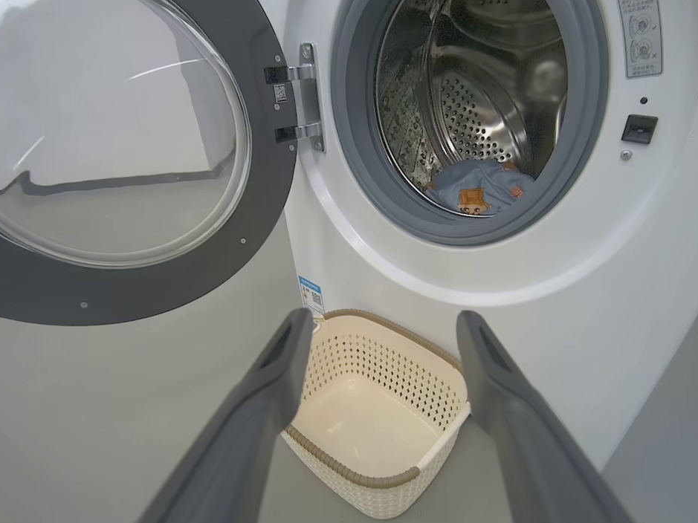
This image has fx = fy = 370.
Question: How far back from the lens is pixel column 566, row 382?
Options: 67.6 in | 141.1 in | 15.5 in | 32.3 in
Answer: 15.5 in

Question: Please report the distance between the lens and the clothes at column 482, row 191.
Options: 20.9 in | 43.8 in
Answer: 20.9 in

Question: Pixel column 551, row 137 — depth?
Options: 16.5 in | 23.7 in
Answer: 23.7 in

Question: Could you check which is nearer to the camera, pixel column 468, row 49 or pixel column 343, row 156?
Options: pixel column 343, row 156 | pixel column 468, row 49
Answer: pixel column 343, row 156

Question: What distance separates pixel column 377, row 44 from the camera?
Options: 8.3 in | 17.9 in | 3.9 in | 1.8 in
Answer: 17.9 in

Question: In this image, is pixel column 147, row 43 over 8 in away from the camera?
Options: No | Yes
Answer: Yes

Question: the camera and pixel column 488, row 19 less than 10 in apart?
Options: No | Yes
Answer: No

